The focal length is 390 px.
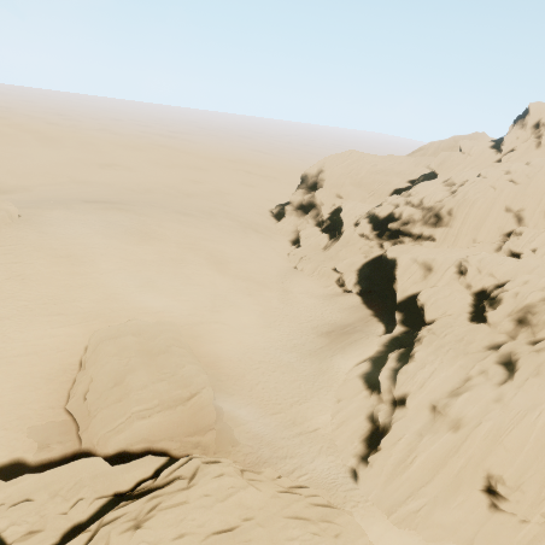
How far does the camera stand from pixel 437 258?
41949 mm

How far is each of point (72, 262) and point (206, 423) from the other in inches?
828

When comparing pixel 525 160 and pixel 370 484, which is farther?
pixel 525 160

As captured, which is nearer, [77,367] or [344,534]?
[344,534]

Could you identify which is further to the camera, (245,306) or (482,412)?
(245,306)

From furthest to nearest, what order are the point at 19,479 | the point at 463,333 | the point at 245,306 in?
the point at 245,306 > the point at 463,333 > the point at 19,479

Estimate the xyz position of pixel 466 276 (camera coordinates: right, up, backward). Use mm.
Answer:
(18086, -694, -39028)

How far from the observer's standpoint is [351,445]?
26385mm

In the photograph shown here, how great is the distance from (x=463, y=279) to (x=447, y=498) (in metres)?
21.9

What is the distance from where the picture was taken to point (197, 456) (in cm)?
1225

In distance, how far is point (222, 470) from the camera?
1132 cm

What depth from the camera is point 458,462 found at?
2321 cm

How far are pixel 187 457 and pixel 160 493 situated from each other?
1.85 m

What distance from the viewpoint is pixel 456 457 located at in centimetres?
2321

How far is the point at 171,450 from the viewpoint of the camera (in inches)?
849

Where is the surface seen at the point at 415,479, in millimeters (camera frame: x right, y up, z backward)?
(8537, -12561, -23057)

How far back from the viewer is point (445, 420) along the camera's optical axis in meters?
24.9

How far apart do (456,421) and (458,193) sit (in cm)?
3092

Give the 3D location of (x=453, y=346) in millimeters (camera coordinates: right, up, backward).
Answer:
(13432, -5755, -30145)

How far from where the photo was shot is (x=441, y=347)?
98.9 ft

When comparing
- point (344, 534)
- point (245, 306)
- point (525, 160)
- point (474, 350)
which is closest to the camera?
point (344, 534)

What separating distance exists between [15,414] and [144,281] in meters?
17.0

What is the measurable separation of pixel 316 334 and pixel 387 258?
14.6 m
